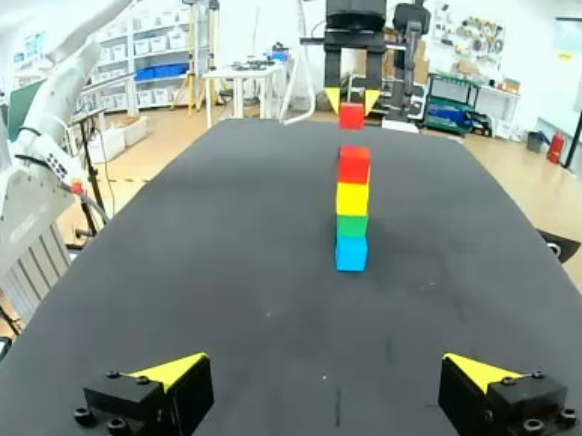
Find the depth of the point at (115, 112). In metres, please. about 4.697 m
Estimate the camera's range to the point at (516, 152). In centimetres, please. about 319.1 cm
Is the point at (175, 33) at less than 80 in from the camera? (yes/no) no
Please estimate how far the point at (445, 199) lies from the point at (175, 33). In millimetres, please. about 4982 mm
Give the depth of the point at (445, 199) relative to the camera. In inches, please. about 19.0 in
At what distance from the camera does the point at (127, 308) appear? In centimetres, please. about 28.9 cm
